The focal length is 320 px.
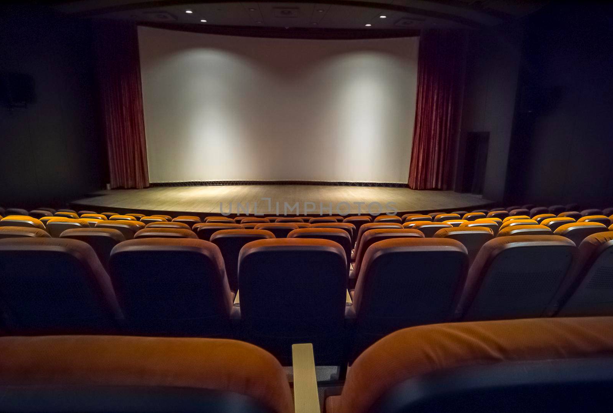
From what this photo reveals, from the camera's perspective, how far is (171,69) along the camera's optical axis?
29.4 ft

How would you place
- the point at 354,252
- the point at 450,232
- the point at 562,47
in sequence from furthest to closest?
the point at 562,47
the point at 354,252
the point at 450,232

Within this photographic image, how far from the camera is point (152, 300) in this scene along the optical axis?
1.48 metres

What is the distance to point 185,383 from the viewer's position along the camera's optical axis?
1.28 feet

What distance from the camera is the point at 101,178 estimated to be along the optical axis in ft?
27.9

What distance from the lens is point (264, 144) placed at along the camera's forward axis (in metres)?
9.60

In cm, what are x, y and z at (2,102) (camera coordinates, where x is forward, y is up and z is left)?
(563, 185, 539)

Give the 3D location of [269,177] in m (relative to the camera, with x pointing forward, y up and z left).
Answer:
(9.75, 0.90, 1.13)

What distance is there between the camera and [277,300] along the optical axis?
58.1 inches

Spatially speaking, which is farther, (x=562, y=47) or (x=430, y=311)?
(x=562, y=47)

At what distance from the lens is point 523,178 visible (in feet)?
23.2

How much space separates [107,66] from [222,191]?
4.35m

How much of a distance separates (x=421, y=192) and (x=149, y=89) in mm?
8153

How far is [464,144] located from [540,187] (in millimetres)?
2486

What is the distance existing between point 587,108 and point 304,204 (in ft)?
17.9

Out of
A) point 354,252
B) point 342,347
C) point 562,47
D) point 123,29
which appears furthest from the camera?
point 123,29

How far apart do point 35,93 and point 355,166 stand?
7.68 metres

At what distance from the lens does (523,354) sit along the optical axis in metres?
0.41

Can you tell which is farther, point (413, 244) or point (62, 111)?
point (62, 111)

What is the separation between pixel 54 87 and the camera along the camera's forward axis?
22.1ft

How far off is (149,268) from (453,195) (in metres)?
8.44

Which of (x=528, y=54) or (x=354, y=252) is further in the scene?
(x=528, y=54)

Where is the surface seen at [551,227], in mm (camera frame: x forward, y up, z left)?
(3114, -208, -2408)
